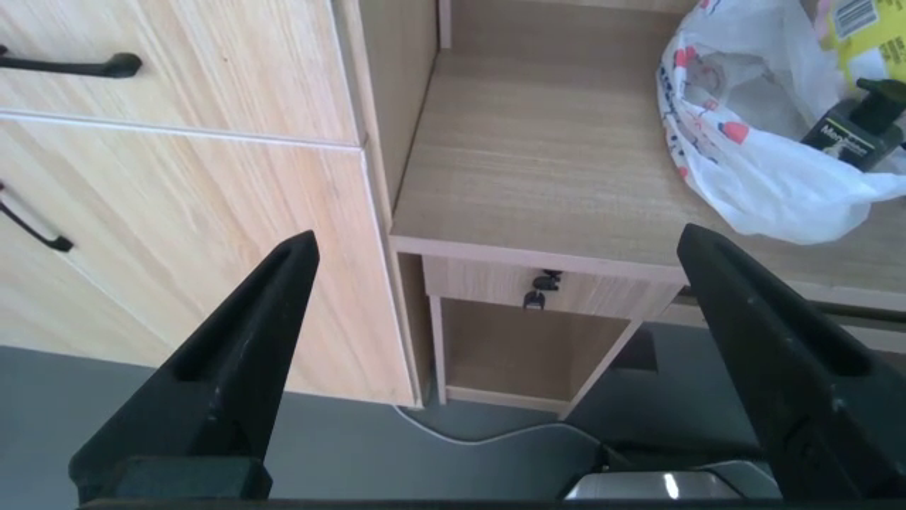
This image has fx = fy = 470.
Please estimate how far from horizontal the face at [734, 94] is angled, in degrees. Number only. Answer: 5
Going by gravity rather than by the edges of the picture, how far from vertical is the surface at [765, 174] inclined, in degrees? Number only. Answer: 28
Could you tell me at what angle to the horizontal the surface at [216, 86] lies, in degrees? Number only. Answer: 90
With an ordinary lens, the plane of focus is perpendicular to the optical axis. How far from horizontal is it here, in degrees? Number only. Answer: 34
